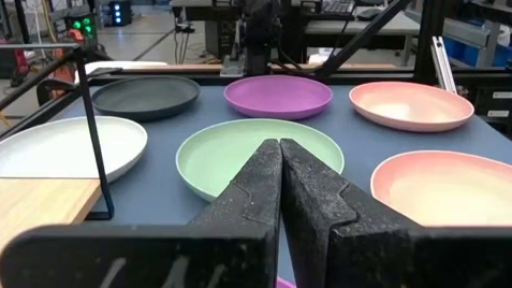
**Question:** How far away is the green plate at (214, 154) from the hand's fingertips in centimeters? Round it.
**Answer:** 35cm away.

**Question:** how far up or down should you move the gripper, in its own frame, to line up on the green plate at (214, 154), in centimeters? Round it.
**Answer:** Shift 16cm down.

